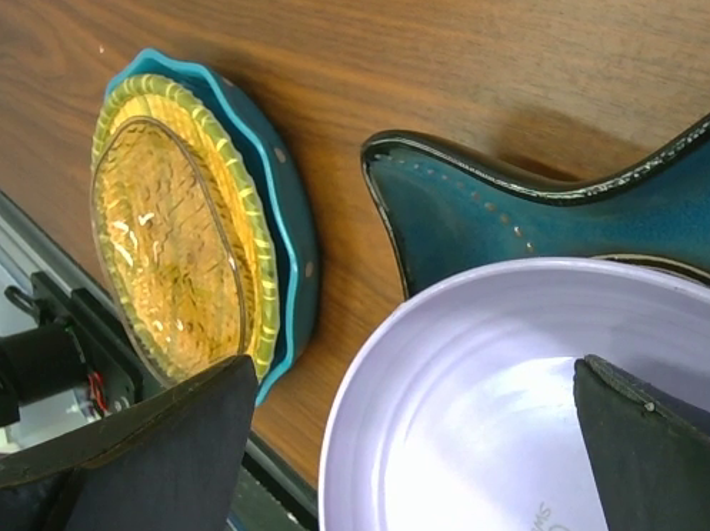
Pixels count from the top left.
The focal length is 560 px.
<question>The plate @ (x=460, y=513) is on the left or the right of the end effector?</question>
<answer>Right, no doubt.</answer>
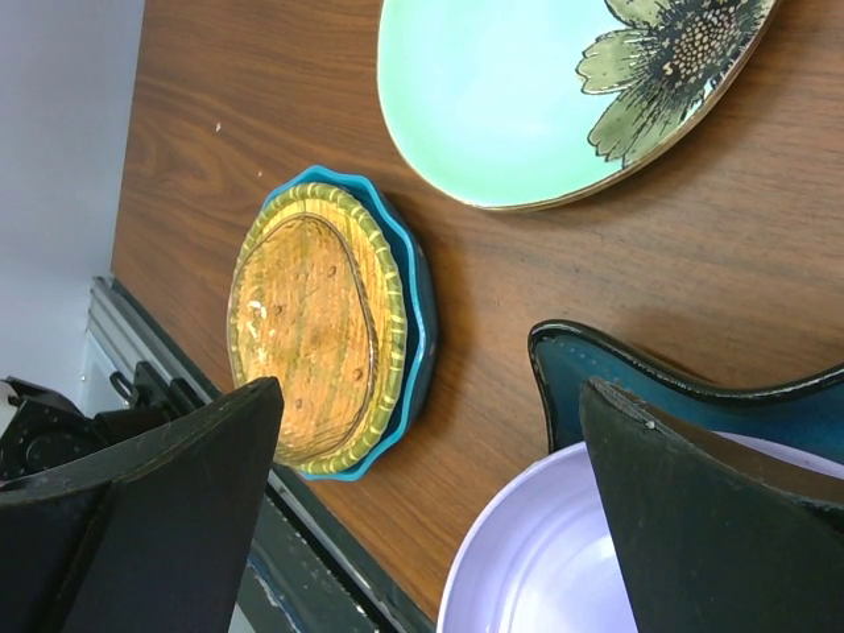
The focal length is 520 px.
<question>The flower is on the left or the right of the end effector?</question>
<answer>Right, no doubt.</answer>
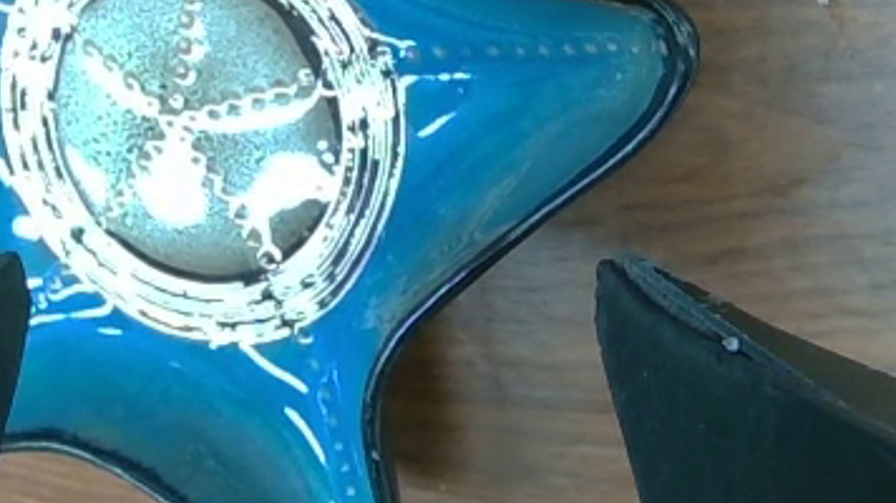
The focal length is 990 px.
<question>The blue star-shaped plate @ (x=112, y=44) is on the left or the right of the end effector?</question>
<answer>Left, no doubt.</answer>
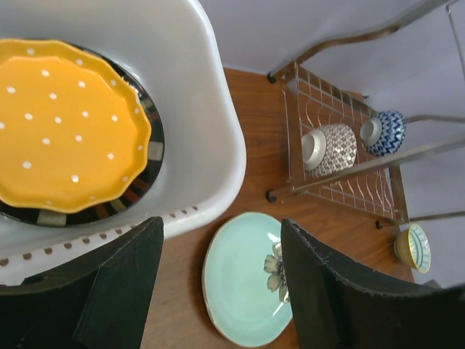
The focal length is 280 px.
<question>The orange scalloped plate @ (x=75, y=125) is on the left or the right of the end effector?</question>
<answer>Left, no doubt.</answer>
